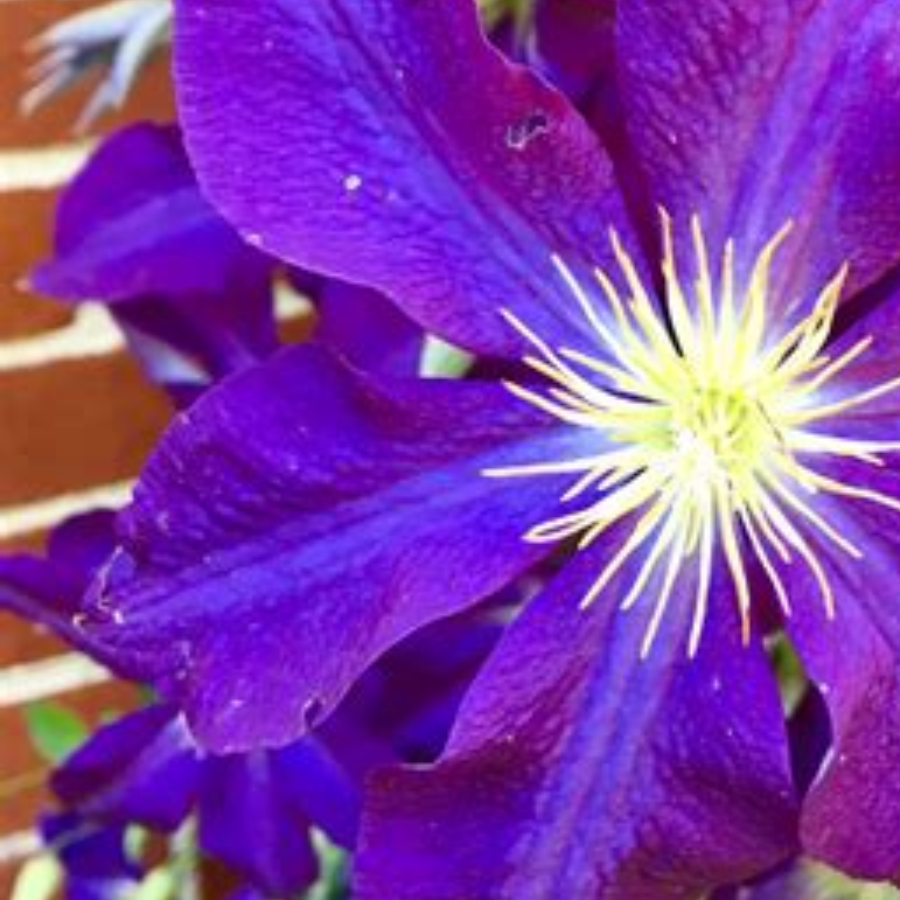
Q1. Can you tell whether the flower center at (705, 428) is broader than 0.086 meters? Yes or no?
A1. no

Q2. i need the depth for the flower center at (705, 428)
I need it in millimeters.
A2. 320 millimeters

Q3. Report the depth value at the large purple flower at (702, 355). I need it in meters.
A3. 0.320 meters

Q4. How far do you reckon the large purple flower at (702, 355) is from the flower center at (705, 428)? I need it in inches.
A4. 0.3 inches

